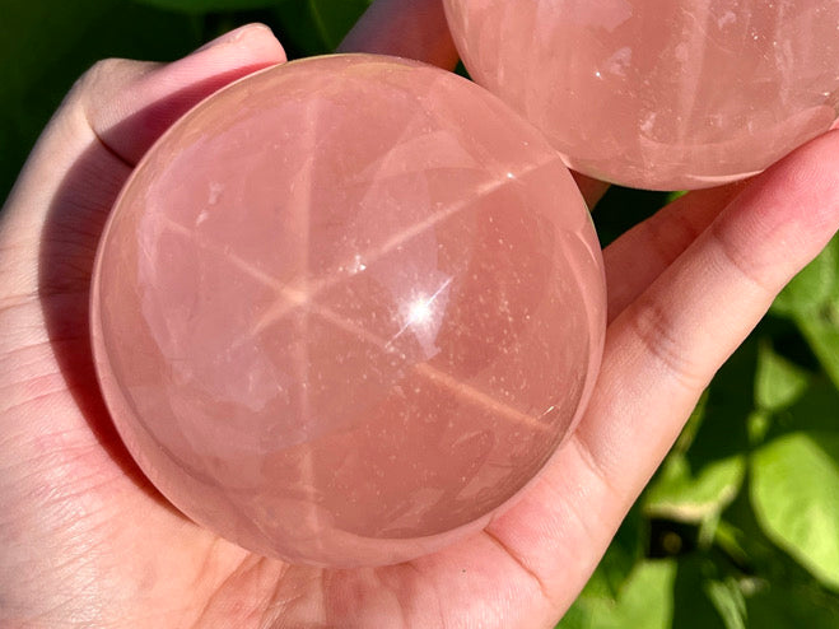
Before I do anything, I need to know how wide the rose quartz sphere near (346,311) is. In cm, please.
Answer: Probably around 6.3 cm.
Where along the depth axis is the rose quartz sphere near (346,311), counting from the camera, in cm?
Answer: It's roughly 22.2 cm from the lens.
